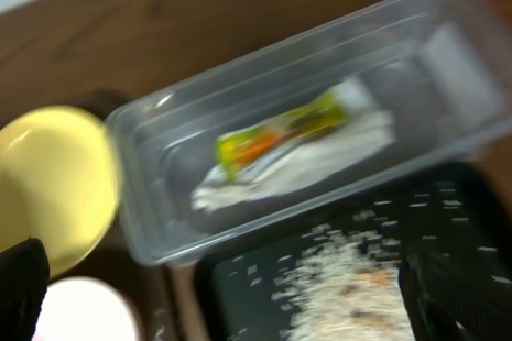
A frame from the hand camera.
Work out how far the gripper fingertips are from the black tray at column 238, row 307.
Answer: Approximately 26.8 cm.
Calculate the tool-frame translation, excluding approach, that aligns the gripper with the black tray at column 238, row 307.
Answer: Right by 1.7 cm, down by 20.9 cm.
